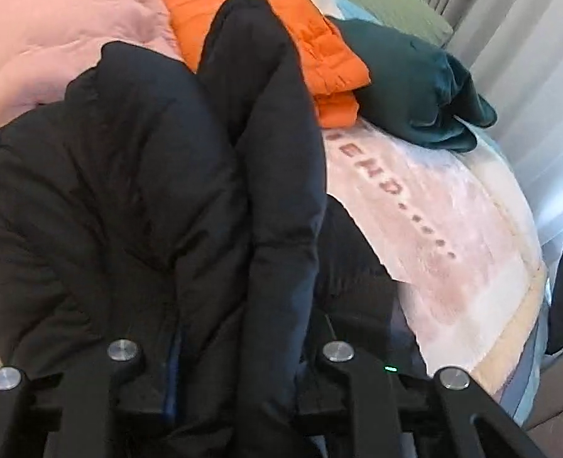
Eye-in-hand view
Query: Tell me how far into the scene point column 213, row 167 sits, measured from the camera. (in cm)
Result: Approx. 11.5 centimetres
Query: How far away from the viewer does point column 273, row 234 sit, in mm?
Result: Approx. 107 millimetres
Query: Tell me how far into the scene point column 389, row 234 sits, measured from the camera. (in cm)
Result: Approx. 43.7 centimetres
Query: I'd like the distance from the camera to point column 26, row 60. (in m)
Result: Approx. 0.260 metres
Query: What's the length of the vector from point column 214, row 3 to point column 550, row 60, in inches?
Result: Approx. 36.7 inches
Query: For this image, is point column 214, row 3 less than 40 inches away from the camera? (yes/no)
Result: Yes
